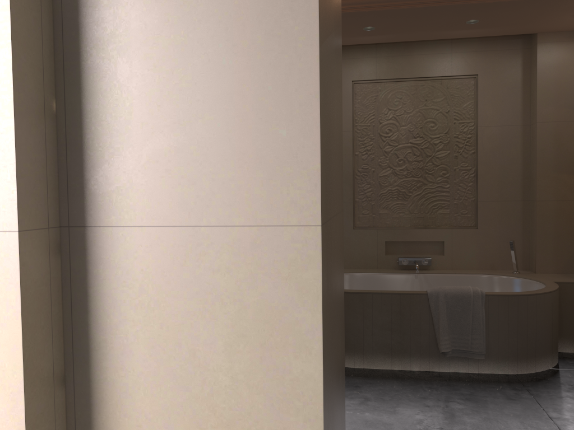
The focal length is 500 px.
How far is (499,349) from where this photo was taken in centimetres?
331

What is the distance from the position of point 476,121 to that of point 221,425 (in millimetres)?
4004

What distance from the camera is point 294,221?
84 cm

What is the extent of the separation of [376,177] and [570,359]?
80.6 inches

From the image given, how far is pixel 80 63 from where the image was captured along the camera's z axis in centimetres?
89

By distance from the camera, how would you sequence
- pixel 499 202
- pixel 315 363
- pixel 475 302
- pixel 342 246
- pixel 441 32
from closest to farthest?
pixel 315 363 → pixel 342 246 → pixel 475 302 → pixel 441 32 → pixel 499 202

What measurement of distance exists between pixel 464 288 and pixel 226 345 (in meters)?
2.79

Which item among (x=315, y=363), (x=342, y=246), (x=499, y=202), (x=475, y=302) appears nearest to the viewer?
(x=315, y=363)

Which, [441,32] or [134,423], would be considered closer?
[134,423]

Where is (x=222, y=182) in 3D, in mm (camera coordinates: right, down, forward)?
(-111, -57, 857)

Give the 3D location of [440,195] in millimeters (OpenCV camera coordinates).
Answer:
(1346, -175, 4364)

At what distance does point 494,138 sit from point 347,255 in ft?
5.29

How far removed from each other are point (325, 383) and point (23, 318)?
52 cm

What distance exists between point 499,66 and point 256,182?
4032 millimetres

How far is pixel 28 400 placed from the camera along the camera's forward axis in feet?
2.69

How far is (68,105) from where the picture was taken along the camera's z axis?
897 mm

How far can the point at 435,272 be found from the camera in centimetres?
423

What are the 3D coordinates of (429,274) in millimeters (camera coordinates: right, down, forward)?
(1215, 504, 4234)

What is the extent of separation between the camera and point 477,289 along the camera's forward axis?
332 cm

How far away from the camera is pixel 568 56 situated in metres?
3.99

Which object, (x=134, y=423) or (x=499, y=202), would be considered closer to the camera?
(x=134, y=423)

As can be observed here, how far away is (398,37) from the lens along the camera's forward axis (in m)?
4.10
